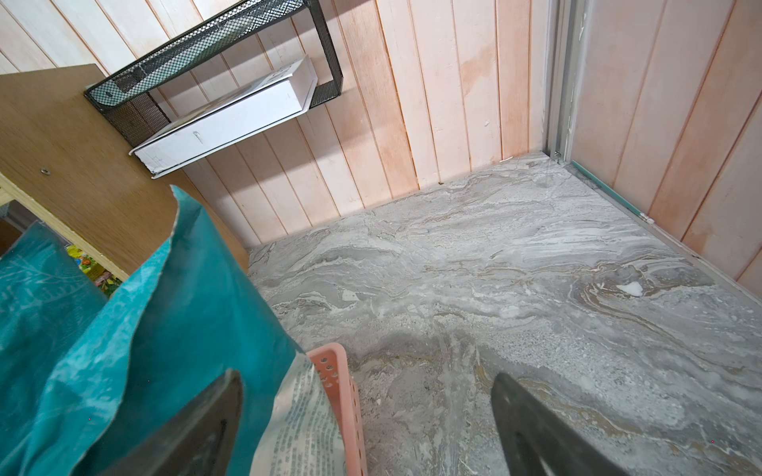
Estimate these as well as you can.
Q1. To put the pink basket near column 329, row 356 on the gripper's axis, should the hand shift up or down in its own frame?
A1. Down.

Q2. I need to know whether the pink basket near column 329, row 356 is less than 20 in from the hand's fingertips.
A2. Yes.

